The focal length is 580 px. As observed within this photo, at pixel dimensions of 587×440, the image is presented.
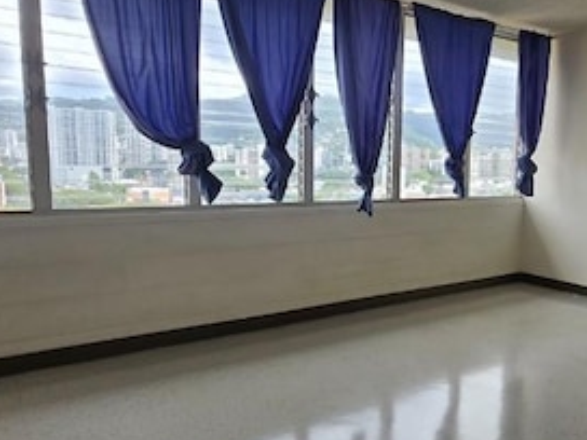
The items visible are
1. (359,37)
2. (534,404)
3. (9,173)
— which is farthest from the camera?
(359,37)

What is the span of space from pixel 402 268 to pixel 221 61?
221cm

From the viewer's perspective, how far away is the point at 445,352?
3.64m

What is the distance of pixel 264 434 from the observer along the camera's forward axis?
2676 millimetres

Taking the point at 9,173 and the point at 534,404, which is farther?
the point at 9,173

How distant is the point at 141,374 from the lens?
347cm

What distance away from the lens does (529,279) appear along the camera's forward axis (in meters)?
5.48

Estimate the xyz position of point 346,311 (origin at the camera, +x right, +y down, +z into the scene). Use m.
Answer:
(0.46, 0.73, 4.60)

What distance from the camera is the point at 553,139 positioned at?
203 inches

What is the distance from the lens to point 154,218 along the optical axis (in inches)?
150

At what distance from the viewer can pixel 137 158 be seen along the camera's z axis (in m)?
3.77

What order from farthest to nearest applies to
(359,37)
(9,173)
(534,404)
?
(359,37), (9,173), (534,404)

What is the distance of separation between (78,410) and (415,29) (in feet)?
11.7

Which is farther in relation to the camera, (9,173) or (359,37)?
(359,37)

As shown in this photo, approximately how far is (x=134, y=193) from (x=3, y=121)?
77 centimetres

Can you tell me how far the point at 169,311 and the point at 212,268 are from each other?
38 cm

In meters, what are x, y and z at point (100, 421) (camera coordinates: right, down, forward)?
(-0.86, 0.94, 2.90)

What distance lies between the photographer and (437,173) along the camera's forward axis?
5032 millimetres

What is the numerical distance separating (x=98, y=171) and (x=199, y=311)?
1.09 metres

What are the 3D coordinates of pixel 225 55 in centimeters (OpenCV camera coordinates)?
(-40, -107, 390)

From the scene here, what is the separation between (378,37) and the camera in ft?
14.1

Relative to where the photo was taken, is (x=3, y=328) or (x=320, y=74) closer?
(x=3, y=328)

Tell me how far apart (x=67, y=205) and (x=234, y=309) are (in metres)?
1.24
